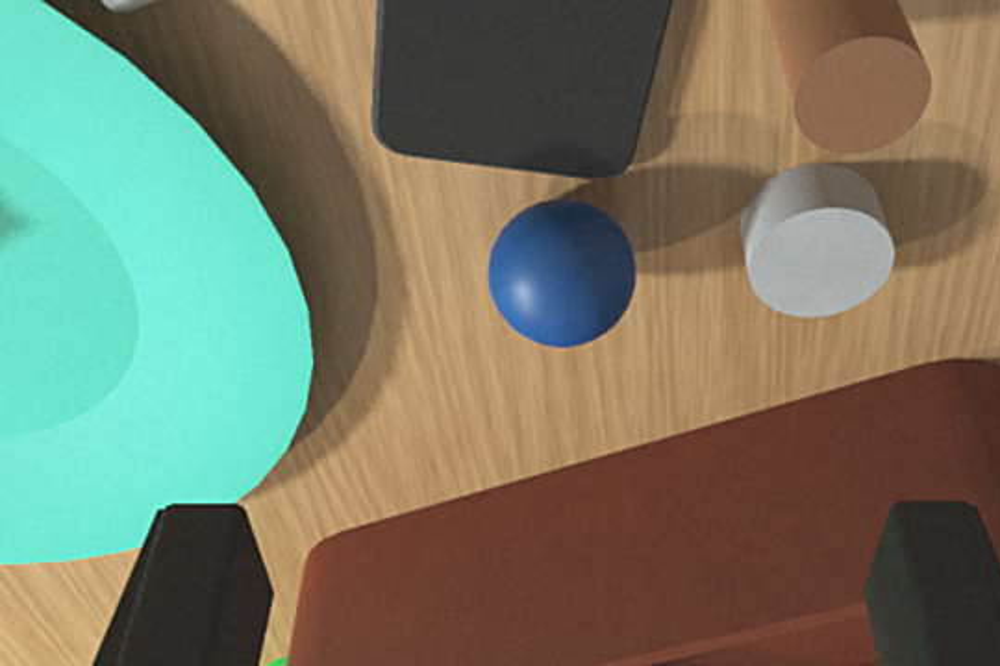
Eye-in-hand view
Tell me how much farther the gripper must advance to line up with the ball. Use inches. Reply in plain English.
The ball: 5.8 inches.
My fingers vs the cap: how far apart, left to right in inches? Reply in plain English.
Looks like 2.7 inches right.
Do I correct left or right to get aligned with the cylinder? Reply in plain English.
I'm going with right.
In which direction and by how much should the end effector translate sideways to align with the point at (x=325, y=137) in inches? Reply in plain English.
Looks like 2.7 inches left.
How far in the gripper's pointing direction does the cylinder lie beyond the fingertips in inches? Reply in plain English.
About 5.1 inches along the axis.
whats the distance to the point at (x=662, y=391) from the gripper fingers
Use inches. Reply in plain English.
It's 10.1 inches.
